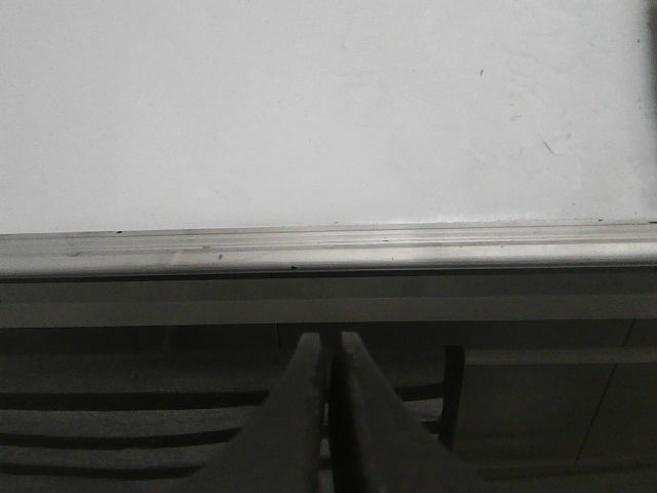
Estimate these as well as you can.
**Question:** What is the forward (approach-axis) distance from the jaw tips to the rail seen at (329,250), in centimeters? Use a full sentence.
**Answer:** In the pointing direction, the distance still to close between the jaws and the rail seen at (329,250) is 11.9 cm.

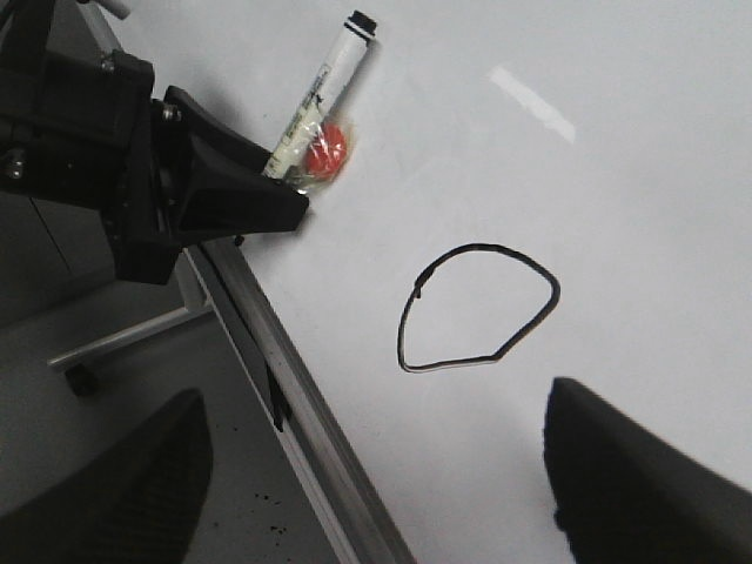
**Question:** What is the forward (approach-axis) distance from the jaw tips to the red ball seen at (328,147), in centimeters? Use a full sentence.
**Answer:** In the pointing direction, the distance still to close between the jaws and the red ball seen at (328,147) is 19.8 cm.

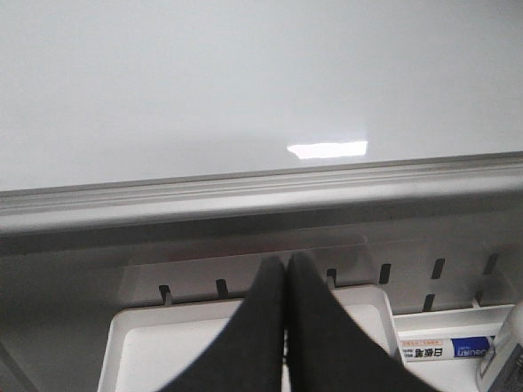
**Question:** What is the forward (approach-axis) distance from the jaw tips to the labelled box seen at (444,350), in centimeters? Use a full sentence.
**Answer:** In the pointing direction, the distance still to close between the jaws and the labelled box seen at (444,350) is 17.1 cm.

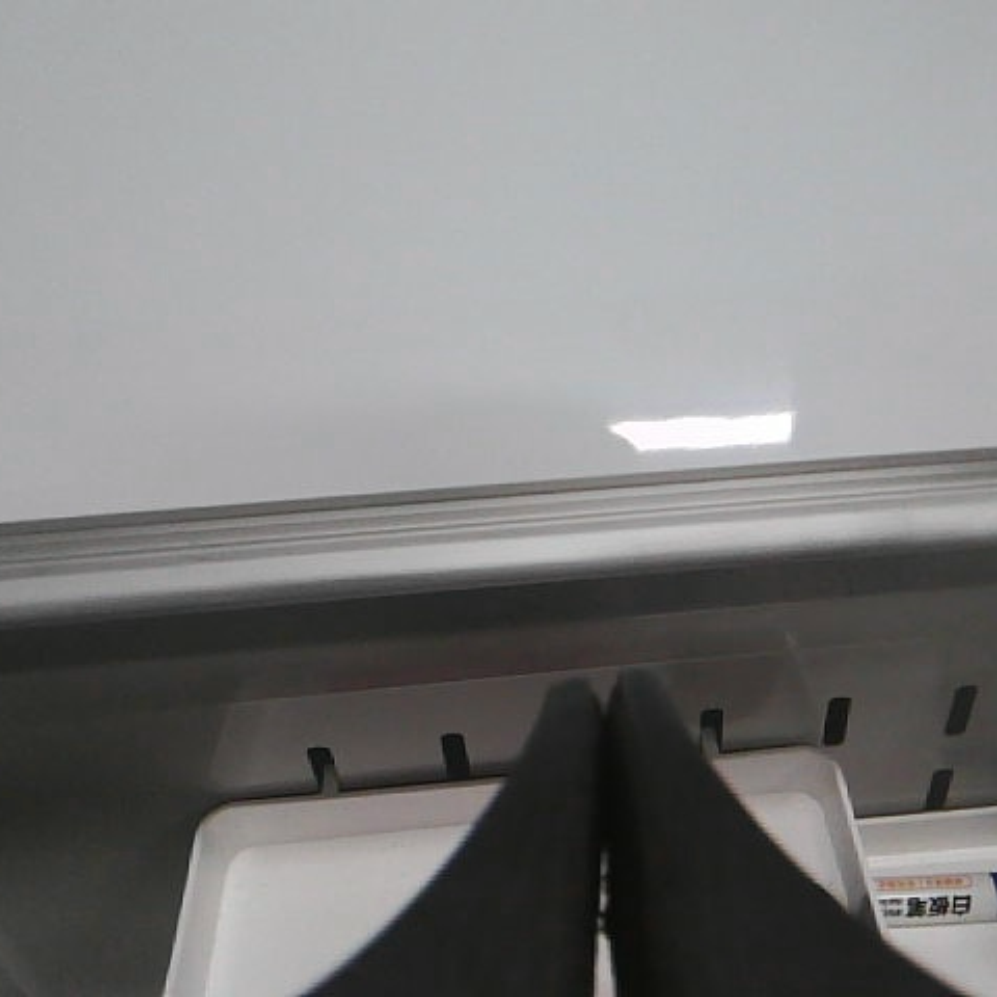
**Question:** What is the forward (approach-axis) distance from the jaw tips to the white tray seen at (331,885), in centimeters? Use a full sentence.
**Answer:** In the pointing direction, the distance still to close between the jaws and the white tray seen at (331,885) is 15.3 cm.

